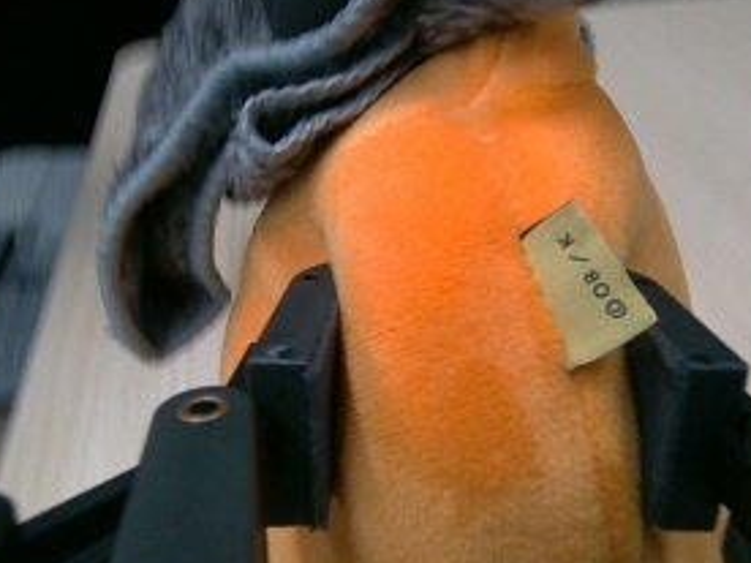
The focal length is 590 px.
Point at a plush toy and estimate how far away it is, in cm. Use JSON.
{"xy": [409, 115], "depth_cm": 8.5}
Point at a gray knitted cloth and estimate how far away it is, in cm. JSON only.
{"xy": [248, 96], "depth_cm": 9.9}
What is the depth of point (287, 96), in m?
0.091
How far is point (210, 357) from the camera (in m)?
0.228
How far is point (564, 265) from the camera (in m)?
0.077
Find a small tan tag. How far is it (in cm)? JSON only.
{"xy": [599, 308], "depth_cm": 7.5}
